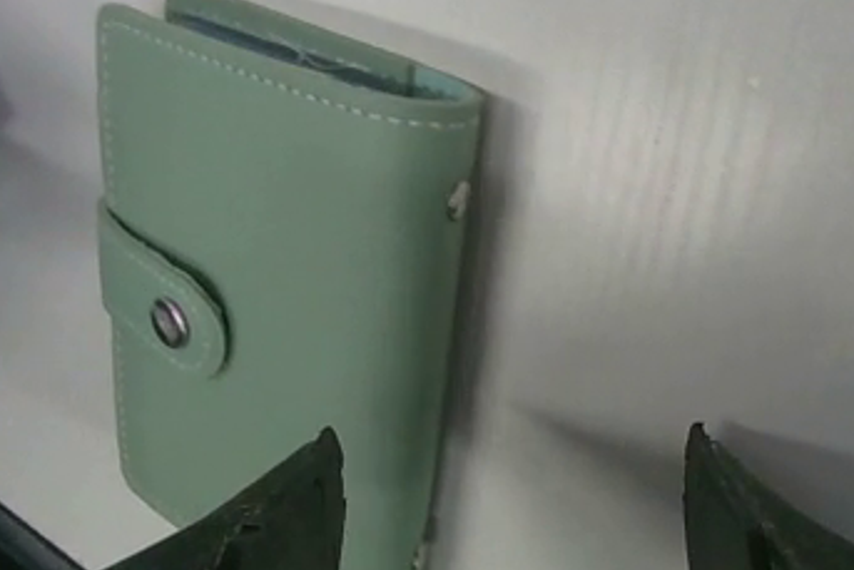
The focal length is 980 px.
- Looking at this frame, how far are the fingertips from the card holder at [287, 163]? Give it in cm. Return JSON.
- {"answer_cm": 5.9}
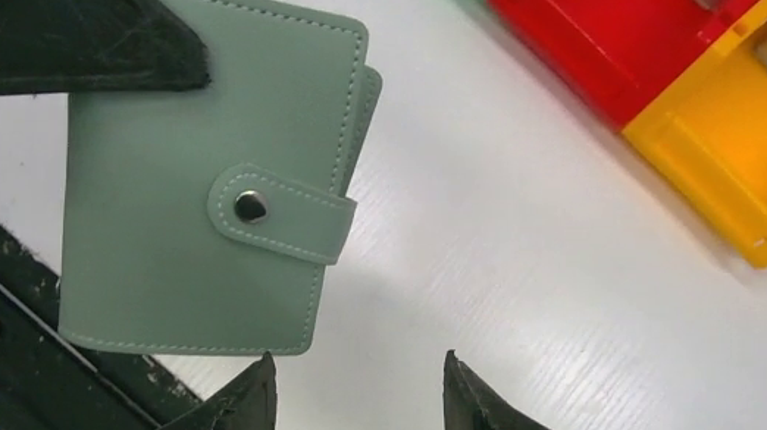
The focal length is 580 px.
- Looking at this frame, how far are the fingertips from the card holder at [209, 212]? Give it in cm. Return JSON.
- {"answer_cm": 6.1}
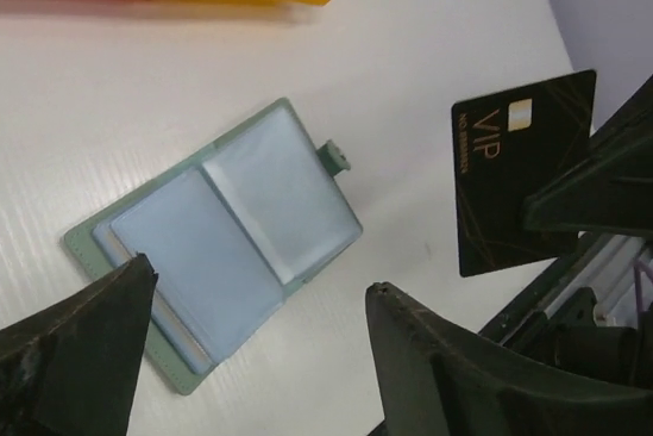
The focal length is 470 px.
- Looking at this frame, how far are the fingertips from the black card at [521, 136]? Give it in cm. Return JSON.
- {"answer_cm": 11.9}
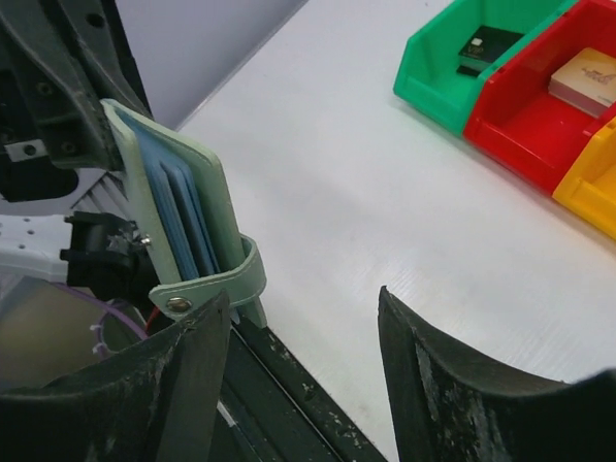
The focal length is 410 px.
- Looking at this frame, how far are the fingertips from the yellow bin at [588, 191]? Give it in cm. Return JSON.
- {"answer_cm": 34.0}
